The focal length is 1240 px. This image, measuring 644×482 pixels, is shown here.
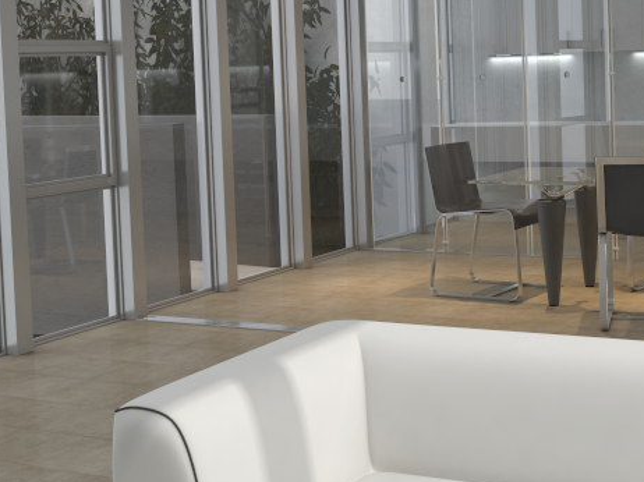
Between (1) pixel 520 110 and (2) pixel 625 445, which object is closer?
(2) pixel 625 445

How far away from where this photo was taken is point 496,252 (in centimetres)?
914

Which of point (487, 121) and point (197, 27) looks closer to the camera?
point (197, 27)

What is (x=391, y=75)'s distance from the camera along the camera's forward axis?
9.39 metres

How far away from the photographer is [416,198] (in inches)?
371

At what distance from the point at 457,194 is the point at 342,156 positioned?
1.89 m

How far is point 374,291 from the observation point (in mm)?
7904

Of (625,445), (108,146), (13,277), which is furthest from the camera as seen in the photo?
(108,146)

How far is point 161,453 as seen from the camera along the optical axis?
2.76 m

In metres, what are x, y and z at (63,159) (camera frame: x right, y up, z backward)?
(-1.42, 0.46, -6.98)

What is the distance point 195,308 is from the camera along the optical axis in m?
7.65

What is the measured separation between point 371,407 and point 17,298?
3704 mm

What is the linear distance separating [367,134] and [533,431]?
669 cm

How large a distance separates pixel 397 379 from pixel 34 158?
4.02 meters

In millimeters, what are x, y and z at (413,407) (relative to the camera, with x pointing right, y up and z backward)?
(238, -428, -3231)

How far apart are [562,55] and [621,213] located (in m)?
2.61

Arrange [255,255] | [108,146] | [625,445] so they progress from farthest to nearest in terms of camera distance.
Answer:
[255,255] > [108,146] > [625,445]

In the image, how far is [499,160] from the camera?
9.03 metres

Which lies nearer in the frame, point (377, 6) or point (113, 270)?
point (113, 270)

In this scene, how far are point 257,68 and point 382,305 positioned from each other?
6.79ft

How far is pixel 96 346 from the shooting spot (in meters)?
6.75

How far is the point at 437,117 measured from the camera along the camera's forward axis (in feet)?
30.2

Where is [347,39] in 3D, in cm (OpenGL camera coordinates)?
(20, 156, -951)
